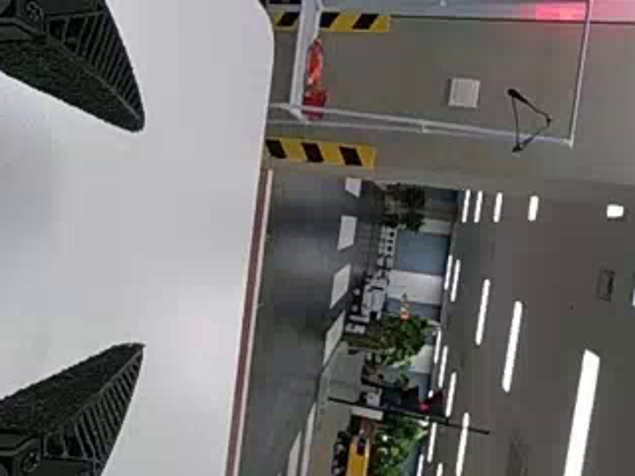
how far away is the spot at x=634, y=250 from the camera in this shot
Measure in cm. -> Roughly 328 cm.
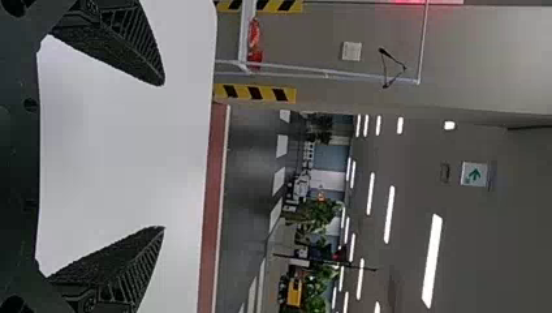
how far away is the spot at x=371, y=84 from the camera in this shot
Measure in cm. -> Roughly 196 cm.
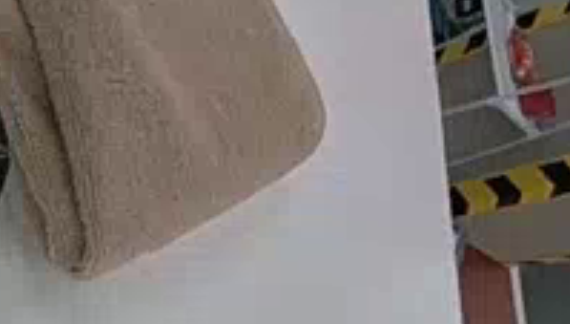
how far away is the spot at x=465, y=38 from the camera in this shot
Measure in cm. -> Roughly 259 cm.
